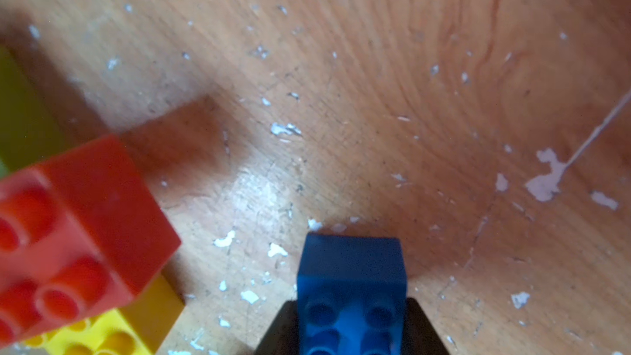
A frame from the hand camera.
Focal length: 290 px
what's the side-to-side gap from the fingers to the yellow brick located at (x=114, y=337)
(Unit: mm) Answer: left 75 millimetres
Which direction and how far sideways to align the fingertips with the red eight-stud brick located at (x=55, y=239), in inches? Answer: left 2.3 inches
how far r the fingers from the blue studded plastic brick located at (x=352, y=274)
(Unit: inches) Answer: 0.8 inches
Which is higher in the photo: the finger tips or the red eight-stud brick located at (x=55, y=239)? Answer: the red eight-stud brick located at (x=55, y=239)
